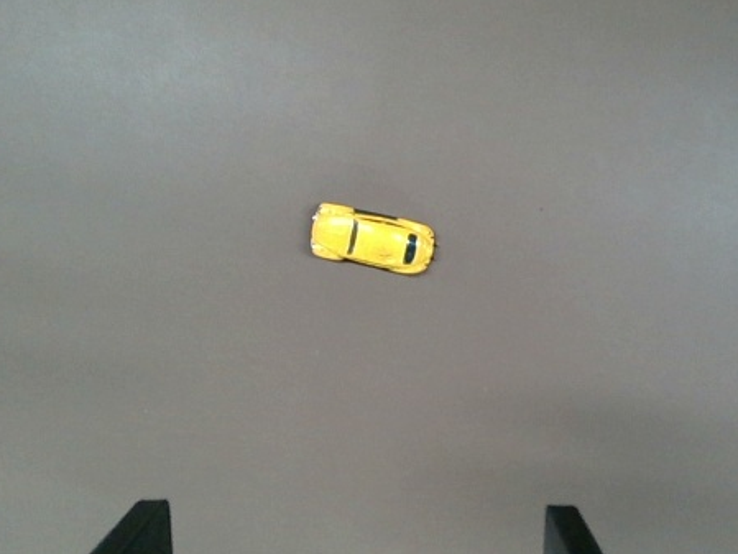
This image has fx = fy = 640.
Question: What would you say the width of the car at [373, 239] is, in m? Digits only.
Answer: 0.043

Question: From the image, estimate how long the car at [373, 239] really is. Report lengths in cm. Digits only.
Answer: 10.7

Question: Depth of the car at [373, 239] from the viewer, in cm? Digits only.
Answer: 53.5

